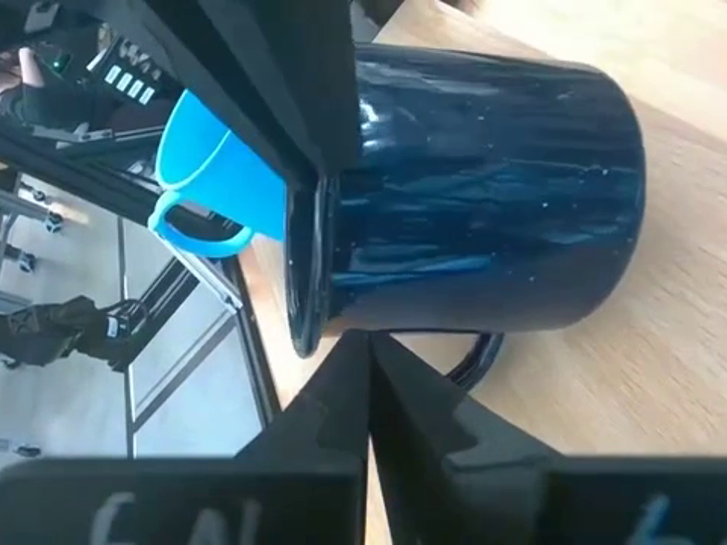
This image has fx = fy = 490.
pixel (105, 404) distance from viewpoint	100.2 inches
deeper of pixel (662, 96) and pixel (21, 439)	Pixel (21, 439)
farther from lens, pixel (479, 96) or pixel (179, 52)	Pixel (479, 96)
pixel (14, 167) depth	18.7 inches
viewer distance to pixel (630, 199)	5.0 inches
measured distance pixel (630, 199) to pixel (14, 167)	21.8 inches
